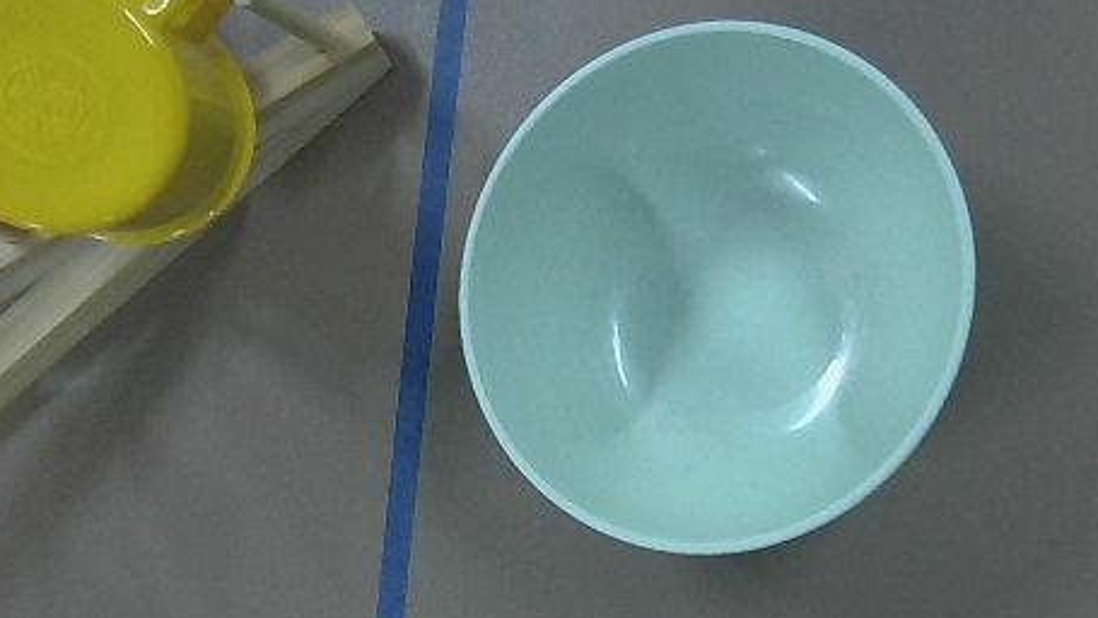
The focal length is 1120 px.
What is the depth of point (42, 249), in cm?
35.6
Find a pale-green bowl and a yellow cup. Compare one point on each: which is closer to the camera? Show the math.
Pale-green bowl: at (715, 286), depth ≈ 33.5 cm
Yellow cup: at (83, 109), depth ≈ 29.1 cm
Depths: 29.1 < 33.5
Answer: yellow cup
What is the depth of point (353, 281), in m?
0.378
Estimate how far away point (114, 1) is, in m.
0.289
